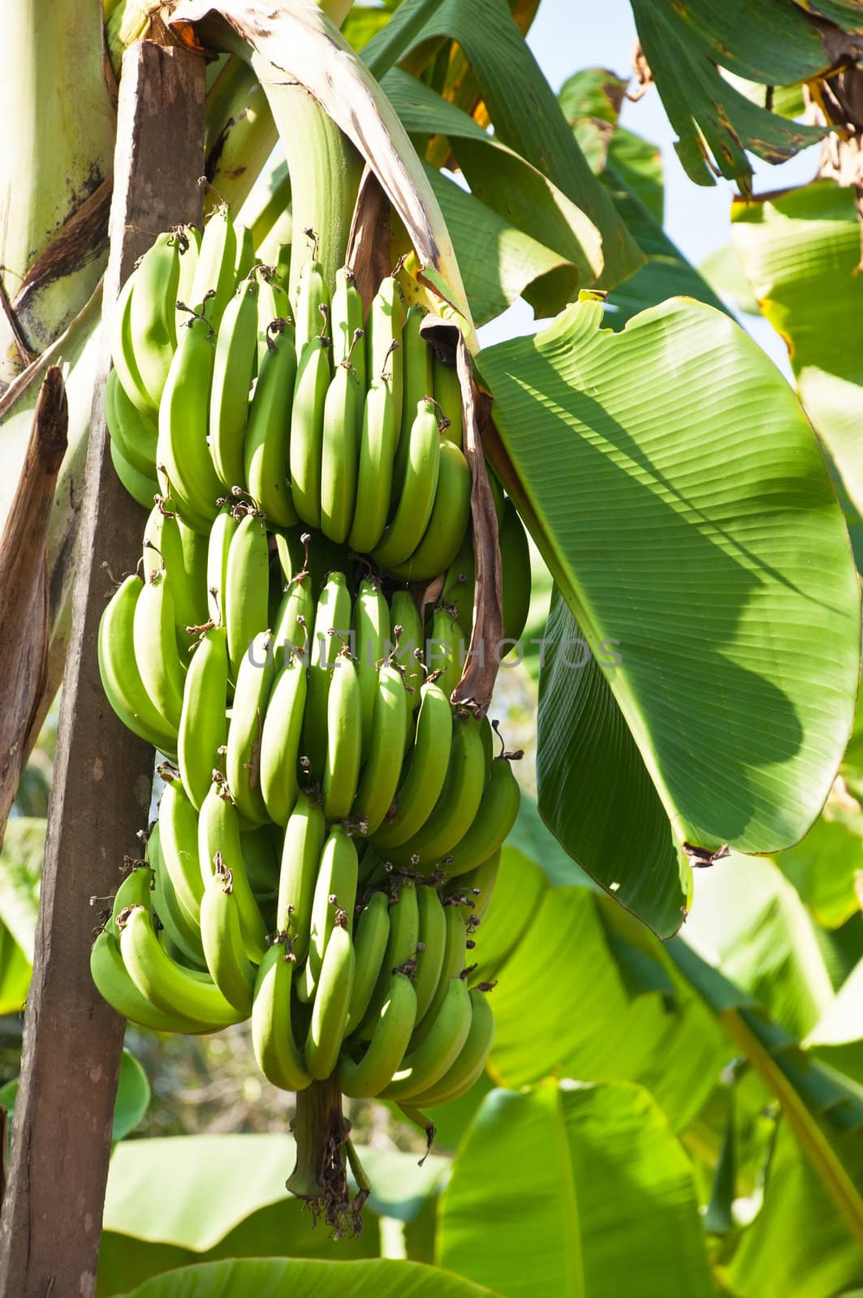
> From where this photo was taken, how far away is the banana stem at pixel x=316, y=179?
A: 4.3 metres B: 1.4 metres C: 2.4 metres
B
